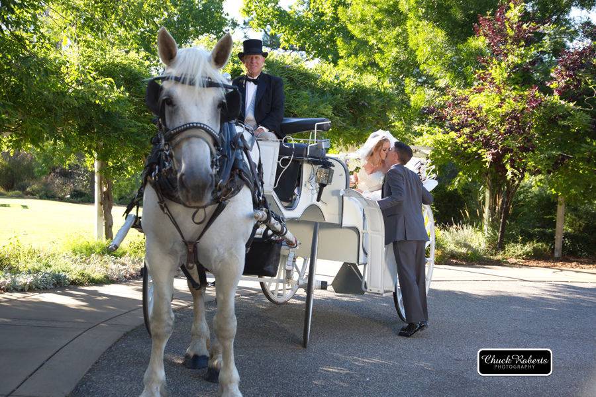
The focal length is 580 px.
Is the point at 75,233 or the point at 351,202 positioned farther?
the point at 75,233

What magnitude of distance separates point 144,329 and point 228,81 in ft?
9.99

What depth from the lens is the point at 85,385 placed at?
388 cm

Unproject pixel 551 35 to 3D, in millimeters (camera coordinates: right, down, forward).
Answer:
(6576, -4227, 15109)

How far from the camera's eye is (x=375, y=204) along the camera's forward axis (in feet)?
19.1

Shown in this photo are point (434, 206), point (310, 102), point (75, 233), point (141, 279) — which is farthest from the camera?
point (434, 206)

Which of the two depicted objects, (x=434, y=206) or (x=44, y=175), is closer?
(x=434, y=206)

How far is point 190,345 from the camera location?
15.2ft

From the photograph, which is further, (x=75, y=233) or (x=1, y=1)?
(x=75, y=233)

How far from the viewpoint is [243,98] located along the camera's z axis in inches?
204

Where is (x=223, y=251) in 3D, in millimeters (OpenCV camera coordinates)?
(-453, 324, 3547)

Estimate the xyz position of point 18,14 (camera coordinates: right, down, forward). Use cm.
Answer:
(-320, -211, 670)

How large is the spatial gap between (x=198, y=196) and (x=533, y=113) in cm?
1178

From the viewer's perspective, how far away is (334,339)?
572 cm

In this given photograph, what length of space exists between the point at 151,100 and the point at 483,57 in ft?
42.8

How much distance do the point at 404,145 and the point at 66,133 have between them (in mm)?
4716

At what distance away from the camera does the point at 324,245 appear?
605cm

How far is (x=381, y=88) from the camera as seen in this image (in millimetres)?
12688

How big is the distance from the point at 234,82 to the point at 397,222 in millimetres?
2248

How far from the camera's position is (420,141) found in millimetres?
15117

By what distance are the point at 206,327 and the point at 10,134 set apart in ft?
17.8

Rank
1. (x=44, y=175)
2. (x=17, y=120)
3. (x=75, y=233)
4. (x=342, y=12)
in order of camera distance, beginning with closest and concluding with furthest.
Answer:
(x=17, y=120) → (x=75, y=233) → (x=342, y=12) → (x=44, y=175)

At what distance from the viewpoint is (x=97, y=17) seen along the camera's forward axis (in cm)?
804
